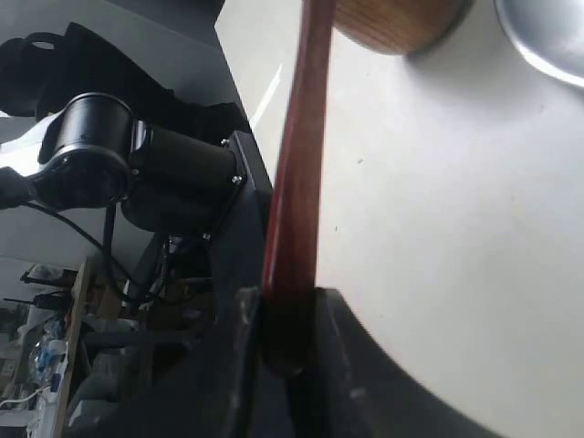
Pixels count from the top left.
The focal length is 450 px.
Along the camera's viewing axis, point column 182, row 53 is 1.66 m out.
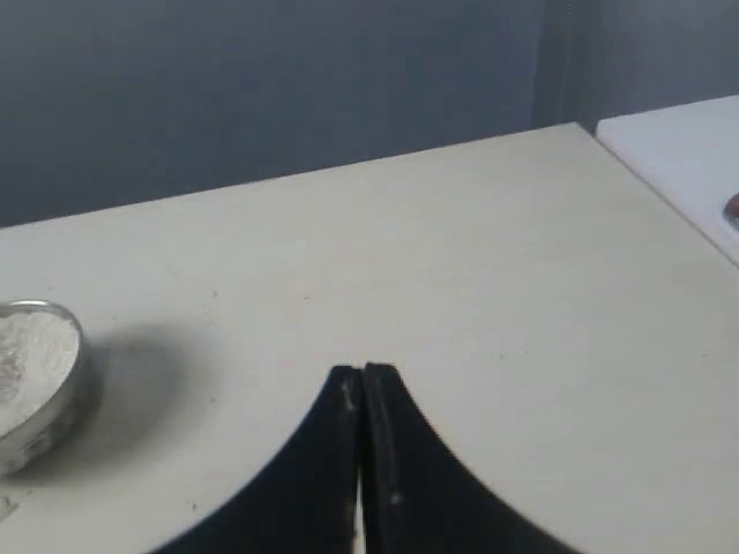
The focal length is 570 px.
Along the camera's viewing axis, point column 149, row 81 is 0.79 m out.
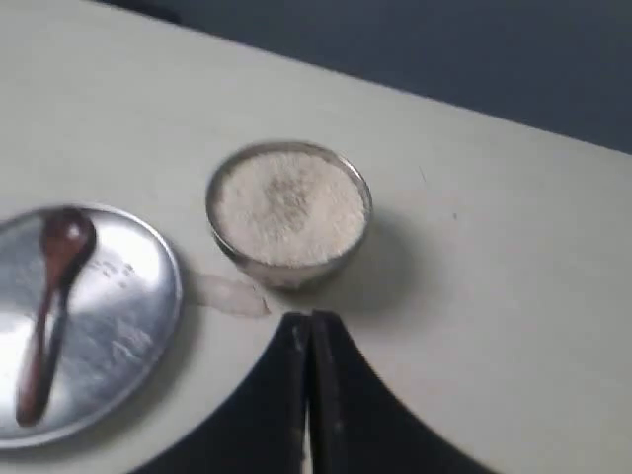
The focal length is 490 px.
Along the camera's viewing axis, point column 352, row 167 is 0.43 m out.
